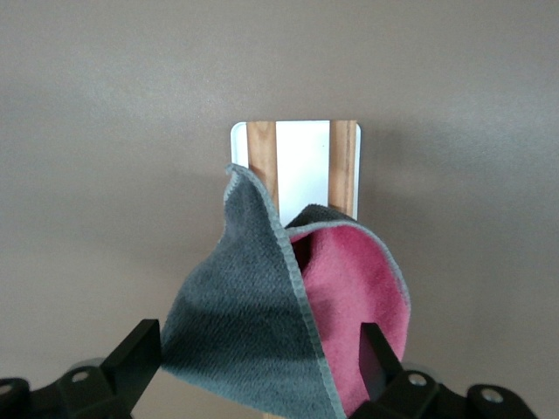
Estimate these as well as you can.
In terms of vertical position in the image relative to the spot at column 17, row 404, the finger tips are further up.
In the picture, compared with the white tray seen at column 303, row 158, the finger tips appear lower.
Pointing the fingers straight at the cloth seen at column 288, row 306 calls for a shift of 1.3 cm right and 2.6 cm up.
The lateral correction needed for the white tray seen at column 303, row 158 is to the right.
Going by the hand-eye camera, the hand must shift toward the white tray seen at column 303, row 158 up.
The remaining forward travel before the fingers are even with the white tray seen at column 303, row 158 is 12.0 cm.
